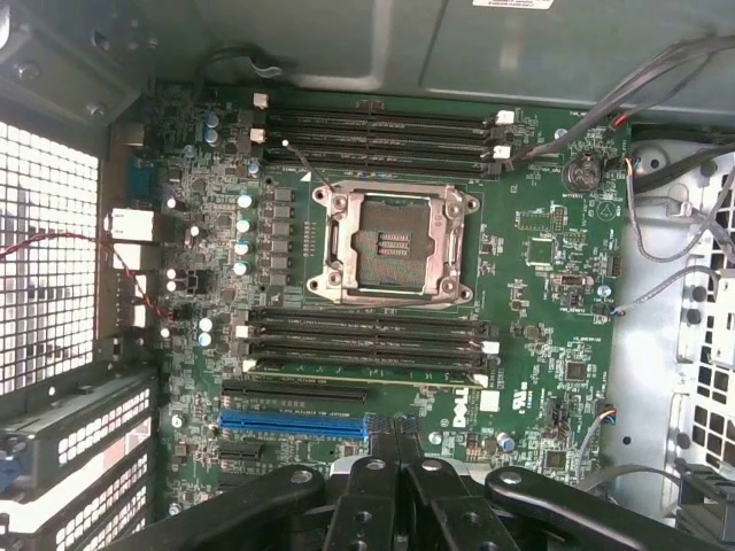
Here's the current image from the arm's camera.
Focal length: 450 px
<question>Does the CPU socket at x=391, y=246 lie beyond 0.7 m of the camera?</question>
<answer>No.</answer>
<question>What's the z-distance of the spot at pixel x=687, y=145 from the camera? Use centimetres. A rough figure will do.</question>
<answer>The camera is 30 cm from the spot at pixel x=687, y=145.</answer>
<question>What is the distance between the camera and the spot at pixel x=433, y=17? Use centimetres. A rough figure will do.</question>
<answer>I'd estimate 19 cm.</answer>
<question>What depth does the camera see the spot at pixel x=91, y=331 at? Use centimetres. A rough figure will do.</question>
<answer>Approximately 25 cm.</answer>
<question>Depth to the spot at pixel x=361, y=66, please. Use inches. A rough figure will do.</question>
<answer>Close to 10 in.</answer>
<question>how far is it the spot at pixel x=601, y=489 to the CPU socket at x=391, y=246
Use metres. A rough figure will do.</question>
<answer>My estimate is 0.22 m.</answer>
